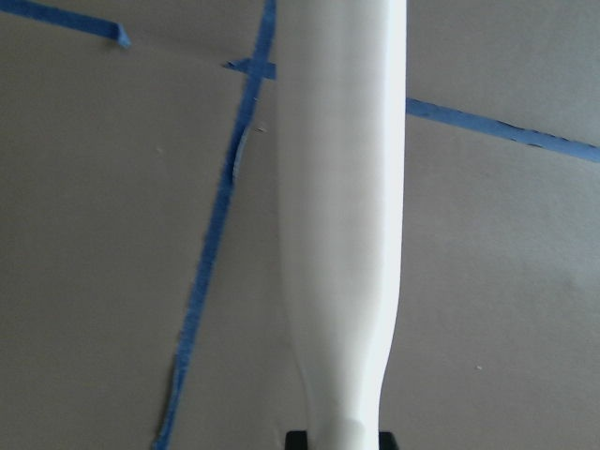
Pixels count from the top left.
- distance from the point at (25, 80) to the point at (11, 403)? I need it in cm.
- ~21.1 centimeters.
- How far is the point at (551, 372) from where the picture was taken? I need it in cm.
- ~30.9 centimeters.
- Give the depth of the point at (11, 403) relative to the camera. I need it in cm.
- ~28.7 centimeters.
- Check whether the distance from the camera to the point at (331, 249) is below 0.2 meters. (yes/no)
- Yes.
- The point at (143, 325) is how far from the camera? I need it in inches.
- ~11.3 inches.
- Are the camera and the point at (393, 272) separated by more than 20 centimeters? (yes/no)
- No.
